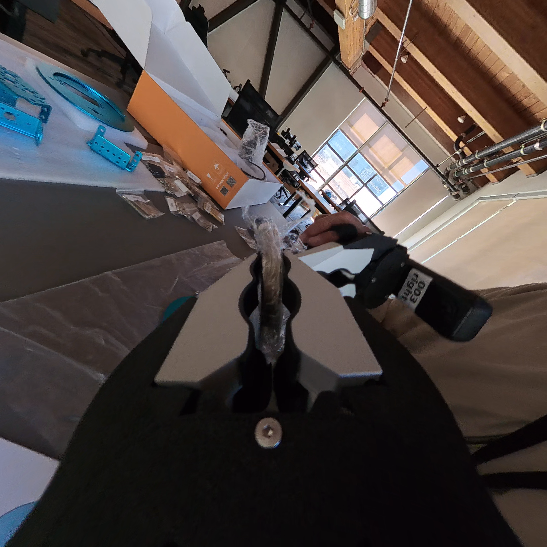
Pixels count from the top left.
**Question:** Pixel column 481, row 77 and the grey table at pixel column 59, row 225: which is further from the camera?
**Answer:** pixel column 481, row 77

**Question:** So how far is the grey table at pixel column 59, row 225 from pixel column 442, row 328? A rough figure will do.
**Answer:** 36 cm

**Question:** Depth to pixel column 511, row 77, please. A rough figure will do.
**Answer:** 309 cm

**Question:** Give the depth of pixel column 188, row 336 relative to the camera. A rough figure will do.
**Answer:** 8 cm

